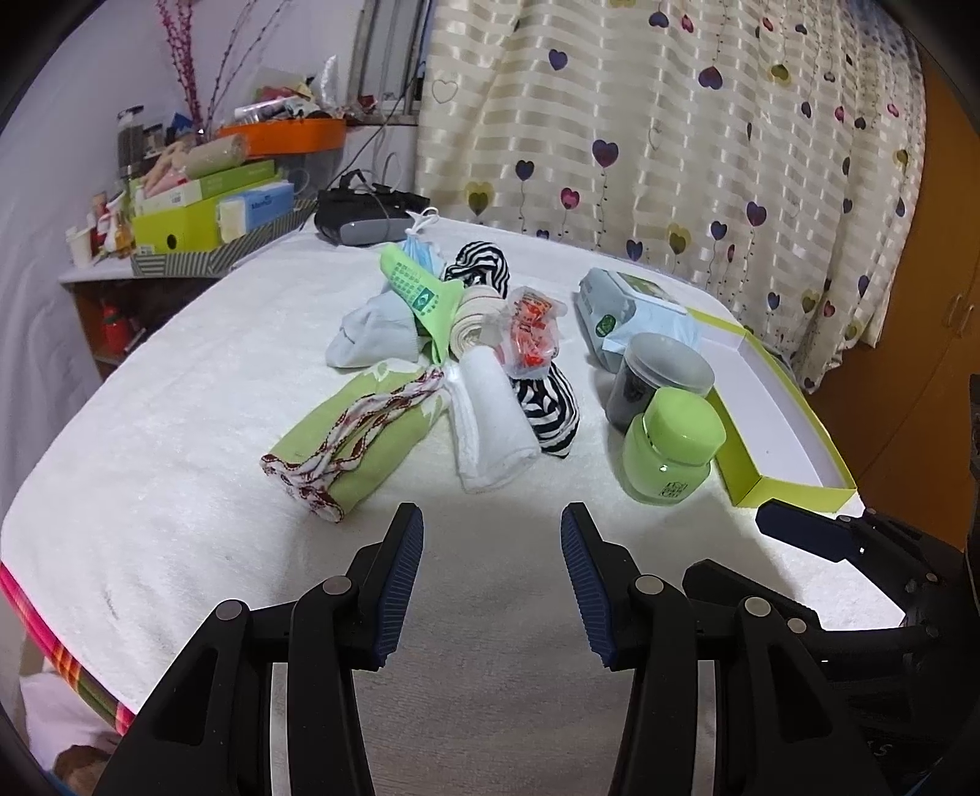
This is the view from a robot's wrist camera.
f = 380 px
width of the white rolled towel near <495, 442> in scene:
4 cm
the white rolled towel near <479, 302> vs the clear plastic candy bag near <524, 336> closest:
the clear plastic candy bag
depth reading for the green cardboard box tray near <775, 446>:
29 cm
